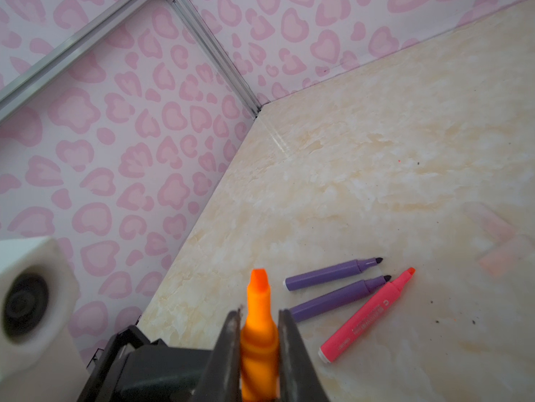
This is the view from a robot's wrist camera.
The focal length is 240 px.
(1) How far must the end effector move forward until its tips are level with the pink pen? Tell me briefly.
Solution: 9.3 cm from the fingertips.
(2) To grab the pink pen, do I steer left or right? Tell me briefly.
Solution: Right for the pink pen.
